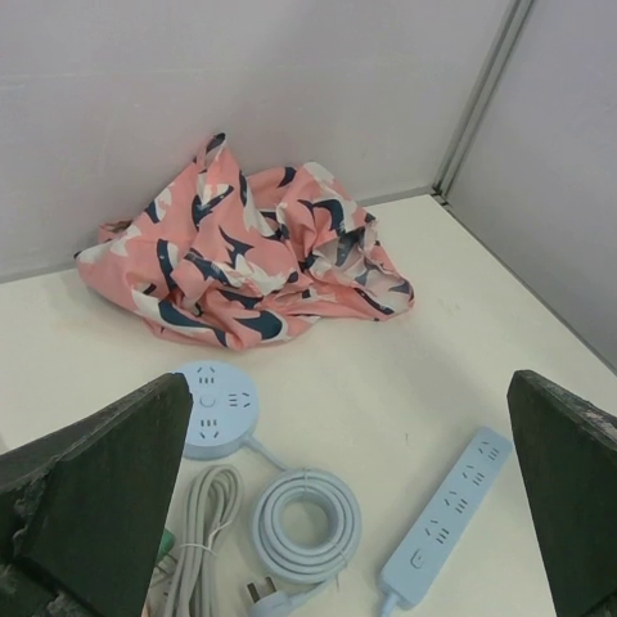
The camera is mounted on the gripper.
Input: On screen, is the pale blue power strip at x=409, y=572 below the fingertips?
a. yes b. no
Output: a
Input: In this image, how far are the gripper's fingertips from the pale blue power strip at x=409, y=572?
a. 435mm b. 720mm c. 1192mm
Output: a
